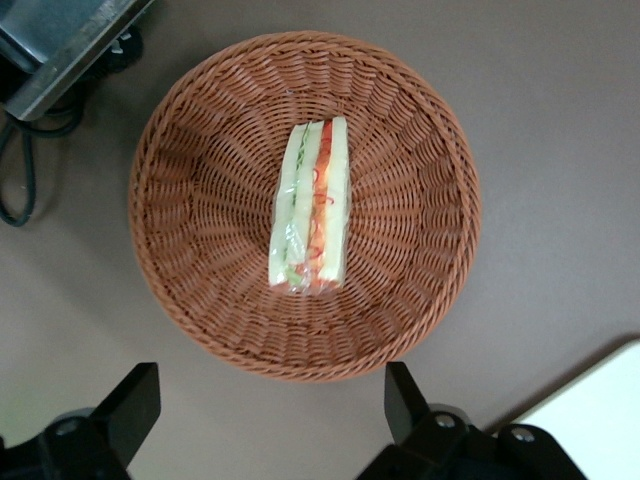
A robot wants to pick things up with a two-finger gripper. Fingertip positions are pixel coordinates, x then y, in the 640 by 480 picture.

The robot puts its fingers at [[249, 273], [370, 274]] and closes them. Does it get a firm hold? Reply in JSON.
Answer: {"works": true}

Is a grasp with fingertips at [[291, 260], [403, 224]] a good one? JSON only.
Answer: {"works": false, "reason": "finger_hits_object"}

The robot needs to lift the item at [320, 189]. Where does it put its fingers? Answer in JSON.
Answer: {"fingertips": [[258, 227], [357, 211]]}

